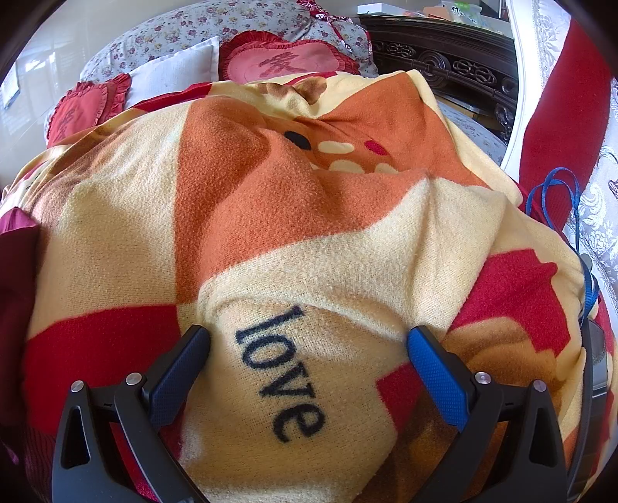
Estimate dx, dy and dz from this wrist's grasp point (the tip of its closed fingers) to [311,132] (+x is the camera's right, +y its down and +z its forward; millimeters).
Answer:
(0, -184, 118)

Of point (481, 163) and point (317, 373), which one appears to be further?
point (481, 163)

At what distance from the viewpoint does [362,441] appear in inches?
2.65

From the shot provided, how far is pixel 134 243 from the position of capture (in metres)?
0.11

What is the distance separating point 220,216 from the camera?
120mm

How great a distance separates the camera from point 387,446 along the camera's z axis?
0.07 m

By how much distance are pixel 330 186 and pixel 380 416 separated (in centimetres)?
11.3

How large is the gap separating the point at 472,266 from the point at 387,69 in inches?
41.70

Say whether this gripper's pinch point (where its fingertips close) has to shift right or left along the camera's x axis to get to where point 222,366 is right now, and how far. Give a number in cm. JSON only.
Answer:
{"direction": "left", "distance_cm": 3.5}

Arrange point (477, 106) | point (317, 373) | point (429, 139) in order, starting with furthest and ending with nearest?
point (477, 106) → point (429, 139) → point (317, 373)

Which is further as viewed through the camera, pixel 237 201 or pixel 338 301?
pixel 237 201

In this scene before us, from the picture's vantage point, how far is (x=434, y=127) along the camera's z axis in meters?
0.22

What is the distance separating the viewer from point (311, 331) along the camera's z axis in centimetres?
8.7

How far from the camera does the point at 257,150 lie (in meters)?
0.14

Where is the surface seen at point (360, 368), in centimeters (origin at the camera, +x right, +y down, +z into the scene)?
(2.0, 4.2, 8.5)

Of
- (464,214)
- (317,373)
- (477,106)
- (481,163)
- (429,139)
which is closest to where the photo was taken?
(317,373)

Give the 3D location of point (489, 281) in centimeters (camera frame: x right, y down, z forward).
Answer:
(9.0, 1.1, 9.4)

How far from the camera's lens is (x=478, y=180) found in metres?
0.20

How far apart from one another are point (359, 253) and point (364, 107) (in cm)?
23.0

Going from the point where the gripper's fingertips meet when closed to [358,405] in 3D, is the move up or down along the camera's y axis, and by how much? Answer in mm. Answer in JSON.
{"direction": "down", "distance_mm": 18}

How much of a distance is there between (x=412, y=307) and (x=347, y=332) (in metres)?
0.03

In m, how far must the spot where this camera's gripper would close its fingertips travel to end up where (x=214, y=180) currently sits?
0.10

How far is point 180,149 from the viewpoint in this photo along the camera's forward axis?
133 millimetres

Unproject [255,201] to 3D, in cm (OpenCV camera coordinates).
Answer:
(-2.7, -2.9, 11.4)

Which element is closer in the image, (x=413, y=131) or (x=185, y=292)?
(x=185, y=292)

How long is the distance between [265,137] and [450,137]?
210mm
